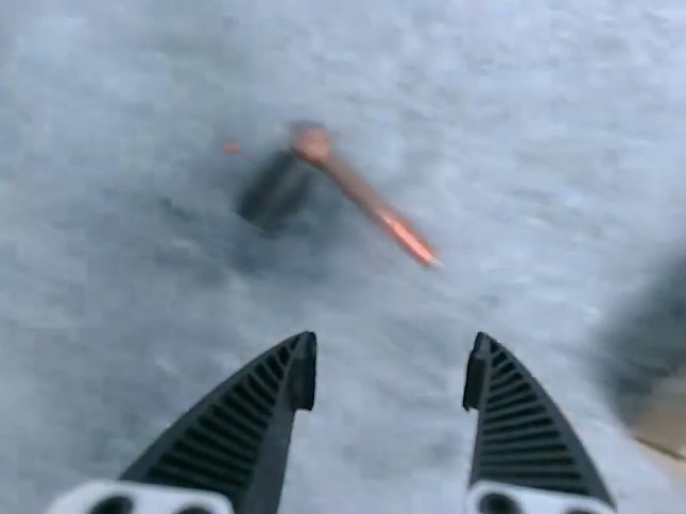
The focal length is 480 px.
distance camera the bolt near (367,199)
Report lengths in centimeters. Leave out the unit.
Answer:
20.5
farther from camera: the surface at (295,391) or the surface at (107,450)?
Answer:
surface at (107,450)
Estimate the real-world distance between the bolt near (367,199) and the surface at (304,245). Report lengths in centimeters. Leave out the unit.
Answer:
3.3
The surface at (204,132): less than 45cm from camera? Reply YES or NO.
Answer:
YES
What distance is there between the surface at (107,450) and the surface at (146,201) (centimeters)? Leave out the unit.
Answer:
10.6
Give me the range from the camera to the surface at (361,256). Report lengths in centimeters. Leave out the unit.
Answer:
20.6
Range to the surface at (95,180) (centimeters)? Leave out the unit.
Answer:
22.0
